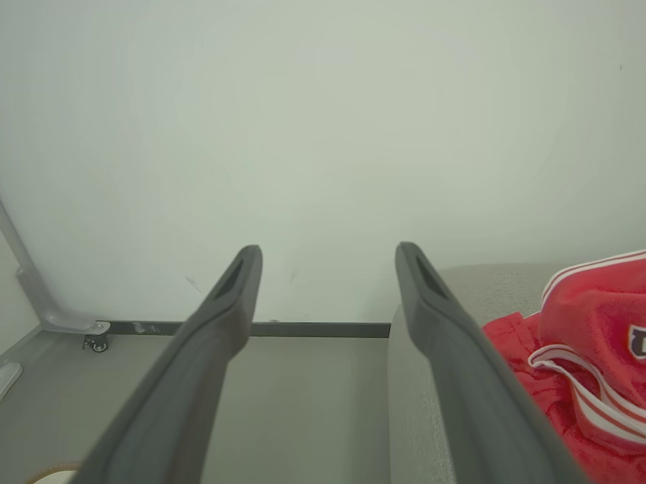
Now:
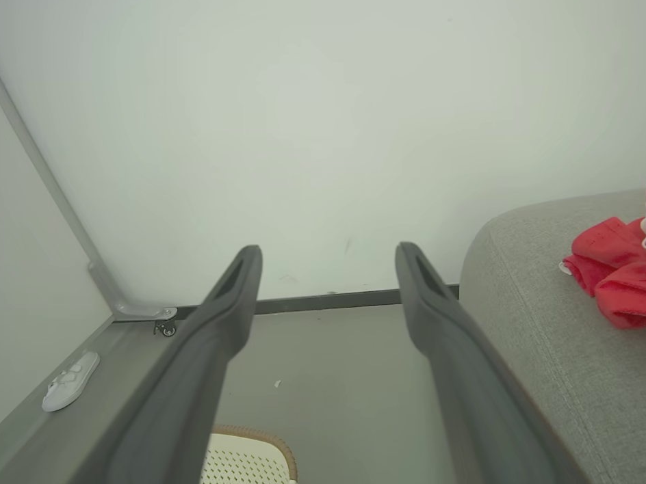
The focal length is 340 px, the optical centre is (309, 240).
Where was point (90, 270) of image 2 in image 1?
[19, 275]
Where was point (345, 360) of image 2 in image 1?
[278, 394]
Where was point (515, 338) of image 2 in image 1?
[419, 416]
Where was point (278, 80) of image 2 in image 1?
[232, 108]
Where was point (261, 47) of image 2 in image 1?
[215, 73]
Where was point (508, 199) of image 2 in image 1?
[448, 249]
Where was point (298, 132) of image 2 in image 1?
[249, 162]
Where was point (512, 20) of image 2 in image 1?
[462, 83]
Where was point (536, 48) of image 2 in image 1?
[482, 112]
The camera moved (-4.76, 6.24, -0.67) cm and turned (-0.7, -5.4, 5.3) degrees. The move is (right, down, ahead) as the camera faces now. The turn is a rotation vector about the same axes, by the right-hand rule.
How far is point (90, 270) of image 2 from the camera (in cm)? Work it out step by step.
Match in image 1: (19, 275)
Lens distortion: too large to triangulate
Depth by eye ≈ 92.5 cm
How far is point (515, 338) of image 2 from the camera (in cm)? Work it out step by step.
Match in image 1: (419, 416)
Lens distortion: small
With the camera's turn undone = (419, 416) rotated by (0.7, 5.4, -5.3) degrees = (471, 405)
Disparity in y = 405 − 338 = 67 px
Pixels from centre = 405 − 240 = 165 px
Depth = (focal length × move down − pixels from centre × move ahead) ÷ disparity = (340 × 6.24 − 165 × (-0.67)) ÷ 67 = (2121.6 − (-110.55)) ÷ 67 = 2232.15 ÷ 67 = 33.3 cm
